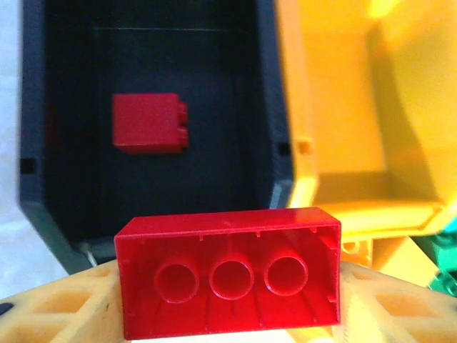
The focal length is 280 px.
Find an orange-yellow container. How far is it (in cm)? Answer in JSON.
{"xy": [370, 66], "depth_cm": 23.4}
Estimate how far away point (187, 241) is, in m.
0.083
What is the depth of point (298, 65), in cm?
14.0
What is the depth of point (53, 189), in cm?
12.8
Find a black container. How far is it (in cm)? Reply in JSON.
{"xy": [208, 51], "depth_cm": 21.4}
